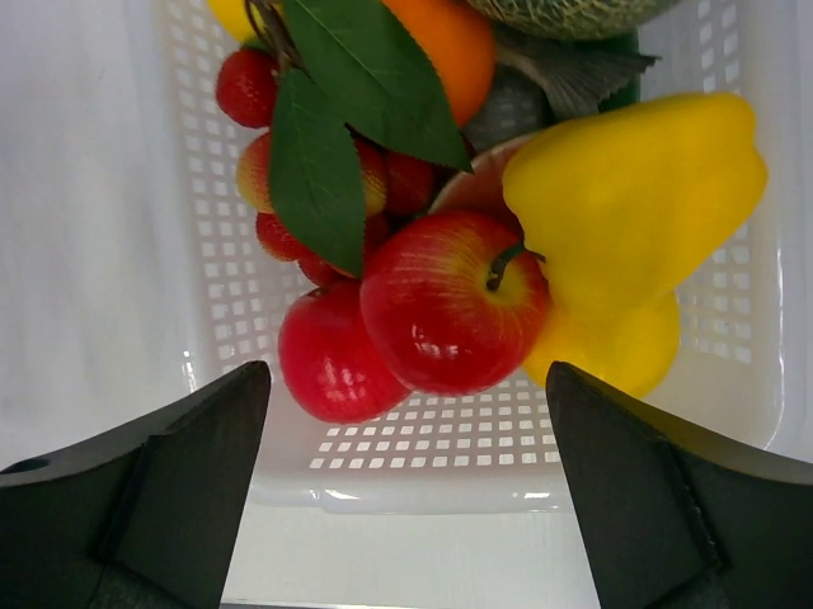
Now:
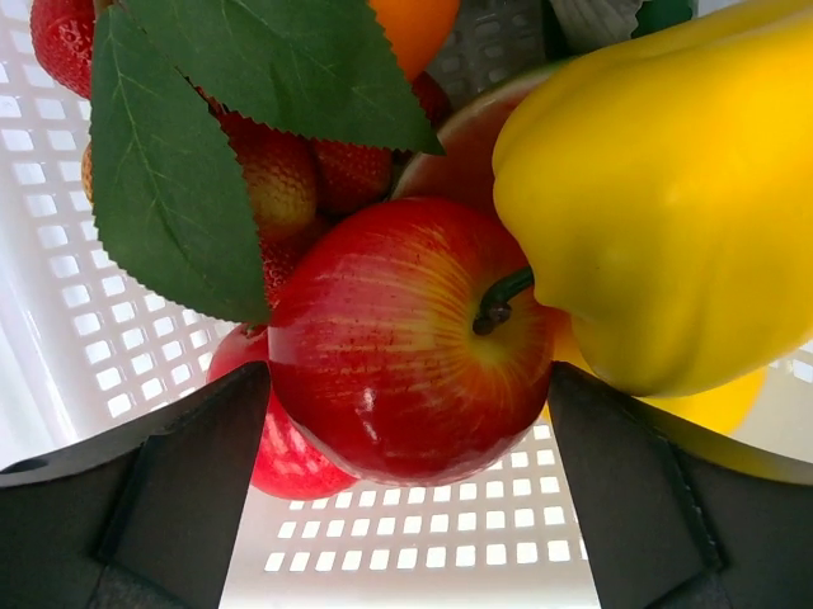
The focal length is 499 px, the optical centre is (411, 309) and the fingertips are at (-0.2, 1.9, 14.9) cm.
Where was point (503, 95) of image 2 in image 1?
[511, 144]
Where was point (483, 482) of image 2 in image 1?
[478, 408]
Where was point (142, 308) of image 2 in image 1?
[246, 289]
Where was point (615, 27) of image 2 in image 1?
[584, 111]
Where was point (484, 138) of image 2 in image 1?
[496, 170]
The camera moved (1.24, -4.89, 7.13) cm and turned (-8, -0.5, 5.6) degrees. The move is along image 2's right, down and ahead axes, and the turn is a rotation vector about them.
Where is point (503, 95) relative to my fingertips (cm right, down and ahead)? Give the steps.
Match in image 1: (511, 144)
Lens distortion: small
Without the rotation = (511, 144) rotated by (8, 0.5, -5.6) degrees = (501, 52)
Disparity in y = 52 - 95 = -43 px
Pixels from centre = 52 - 309 = -257 px
Depth = (focal length × move down - pixels from centre × move ahead) / disparity = (499 × (-4.89) - (-257) × 7.13) / (-43) = (-2440.11 - (-1832.41)) / (-43) = -607.7 / (-43) = 14.1 cm
Right of the camera = (x - centre x) × depth / focal length = (503 - 411) × 14.1 / 499 = 2.6 cm
Down from the camera = (y - centre y) × depth / focal length = (95 - 309) × 14.1 / 499 = -6.0 cm
From the fingertips = (right, down, depth) - fingertips = (2.6, -6.0, 14.1) - (-0.2, 1.9, 14.9) = (2.8, -7.9, -0.8) cm
Would closing now pinch that exact spot? no
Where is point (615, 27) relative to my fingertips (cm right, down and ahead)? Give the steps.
Match in image 1: (584, 111)
Lens distortion: small
Without the rotation = (584, 111) rotated by (8, 0.5, -5.6) degrees = (576, 6)
Disparity in x = 576 - 615 = -39 px
Pixels from centre = 576 - 411 = 165 px
Depth = (focal length × move right - pixels from centre × move ahead) / disparity = (499 × 1.24 - 165 × 7.13) / (-39) = (618.76 - 1176.45) / (-39) = -557.69 / (-39) = 14.3 cm
Right of the camera ≈ 6.0 cm
Down from the camera ≈ -8.2 cm
From the fingertips = (right, down, depth) - fingertips = (6.0, -8.2, 14.3) - (-0.2, 1.9, 14.9) = (6.2, -10.1, -0.6) cm
Would closing now pinch that exact spot? no
